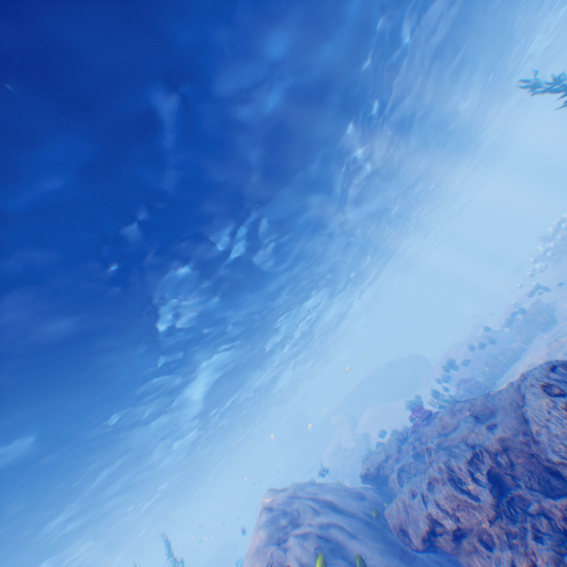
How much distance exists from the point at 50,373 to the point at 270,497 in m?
8.17

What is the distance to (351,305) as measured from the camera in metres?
35.6

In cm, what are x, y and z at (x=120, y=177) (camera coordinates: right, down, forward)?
(-395, -256, 686)

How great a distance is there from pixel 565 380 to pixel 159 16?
997 cm

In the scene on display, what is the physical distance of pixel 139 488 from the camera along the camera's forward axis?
72.1ft

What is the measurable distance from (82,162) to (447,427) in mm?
10656

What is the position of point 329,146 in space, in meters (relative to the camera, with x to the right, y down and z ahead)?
(1.93, -5.79, 11.98)

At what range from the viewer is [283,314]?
68.0 ft

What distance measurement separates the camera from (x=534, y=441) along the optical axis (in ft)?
16.2

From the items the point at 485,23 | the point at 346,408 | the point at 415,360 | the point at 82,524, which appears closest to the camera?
the point at 485,23

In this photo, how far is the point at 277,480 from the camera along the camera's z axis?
159 feet

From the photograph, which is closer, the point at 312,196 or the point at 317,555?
the point at 317,555

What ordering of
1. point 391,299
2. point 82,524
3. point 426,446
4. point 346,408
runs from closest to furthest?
1. point 426,446
2. point 82,524
3. point 346,408
4. point 391,299

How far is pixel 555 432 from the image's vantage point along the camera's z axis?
4.57 metres

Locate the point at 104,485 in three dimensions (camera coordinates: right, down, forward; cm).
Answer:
(-1083, 1222, 1711)

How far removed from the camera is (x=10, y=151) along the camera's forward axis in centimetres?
522

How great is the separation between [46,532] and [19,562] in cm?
201

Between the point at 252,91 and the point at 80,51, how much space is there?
4.17 metres

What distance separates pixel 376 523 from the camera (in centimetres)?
794

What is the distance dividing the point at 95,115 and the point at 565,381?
1004 cm

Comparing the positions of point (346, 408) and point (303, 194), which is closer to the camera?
point (303, 194)

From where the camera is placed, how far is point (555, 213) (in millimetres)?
55906

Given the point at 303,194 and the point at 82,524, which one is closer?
the point at 303,194
